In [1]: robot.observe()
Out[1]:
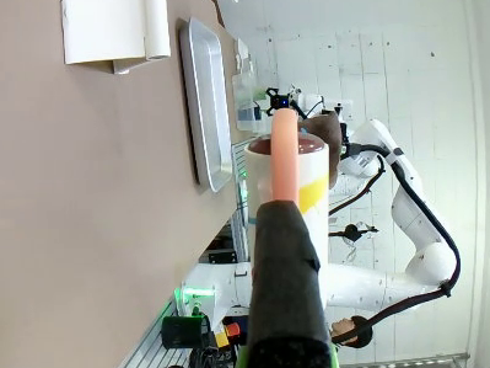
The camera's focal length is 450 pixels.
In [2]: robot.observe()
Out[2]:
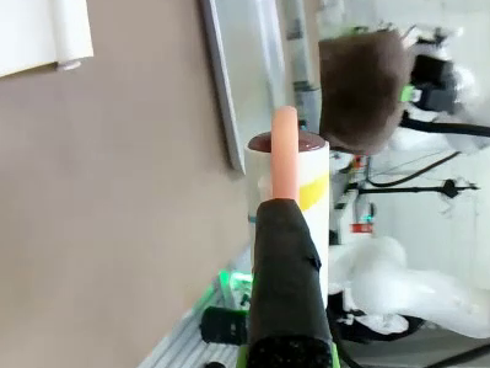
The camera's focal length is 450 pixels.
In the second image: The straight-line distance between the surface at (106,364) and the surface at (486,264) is 381 centimeters.
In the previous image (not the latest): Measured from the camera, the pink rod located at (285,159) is 18 centimeters away.
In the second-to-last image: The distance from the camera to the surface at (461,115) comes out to 346 centimeters.
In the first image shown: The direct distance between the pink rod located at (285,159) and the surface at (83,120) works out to 34 centimeters.
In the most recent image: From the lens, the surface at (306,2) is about 193 centimeters away.
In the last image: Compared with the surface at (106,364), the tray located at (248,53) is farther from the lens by 39 centimeters.
